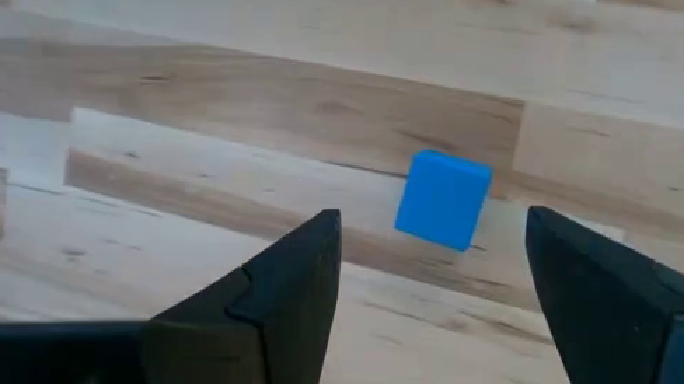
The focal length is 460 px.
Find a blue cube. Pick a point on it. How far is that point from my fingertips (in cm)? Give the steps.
Where the fingertips would meet: at (439, 226), depth ≈ 10.9 cm
Blue cube: at (447, 184), depth ≈ 17.2 cm
Forward = object depth - fingertip depth = 17.2 - 10.9 = 6.3 cm
Right of the fingertips ≈ 0.9 cm
Down from the fingertips ≈ -0.5 cm
Straight-line distance = sqrt(forward^2 + right^2 + down^2) = sqrt(6.3^2 + 0.9^2 + (-0.5)^2) = 6.4 cm
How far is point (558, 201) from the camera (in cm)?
19.3
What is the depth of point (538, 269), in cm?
9.6
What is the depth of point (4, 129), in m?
0.257
